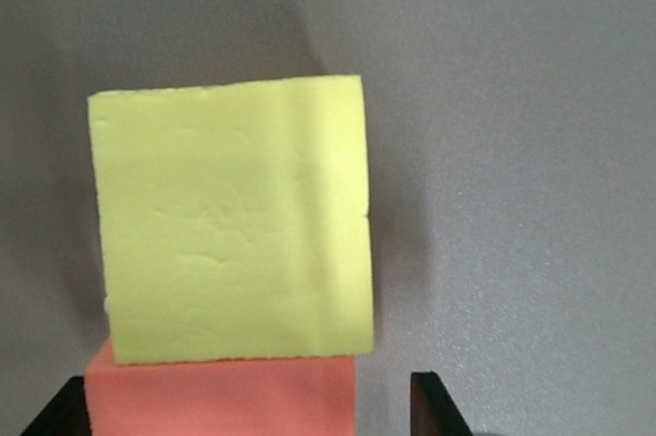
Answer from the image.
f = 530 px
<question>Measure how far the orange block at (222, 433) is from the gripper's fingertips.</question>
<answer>roughly 1.5 inches</answer>
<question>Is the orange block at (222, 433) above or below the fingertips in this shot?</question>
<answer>below</answer>
